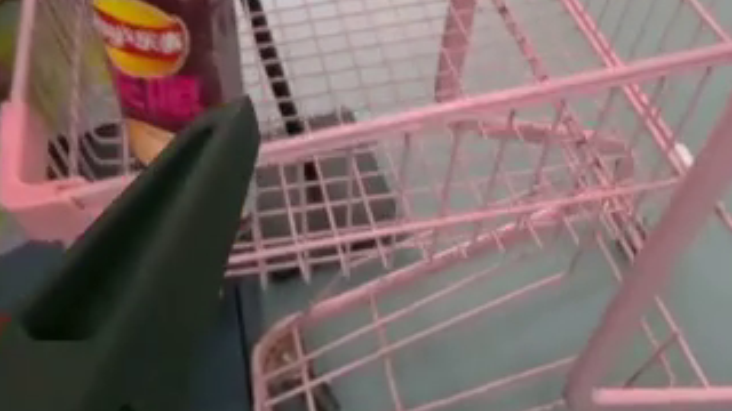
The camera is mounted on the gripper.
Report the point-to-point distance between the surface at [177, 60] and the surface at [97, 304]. Roughly 0.317 m in a straight line.
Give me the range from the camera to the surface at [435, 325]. Roughly 1.062 m.
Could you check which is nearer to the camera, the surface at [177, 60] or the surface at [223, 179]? the surface at [223, 179]
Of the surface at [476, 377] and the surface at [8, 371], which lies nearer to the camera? The surface at [8, 371], I think.
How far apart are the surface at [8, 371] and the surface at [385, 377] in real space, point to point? Around 0.968 m, point to point.
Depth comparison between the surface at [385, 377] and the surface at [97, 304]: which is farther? The farther one is the surface at [385, 377].
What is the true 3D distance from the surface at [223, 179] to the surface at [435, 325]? Close to 0.975 m.
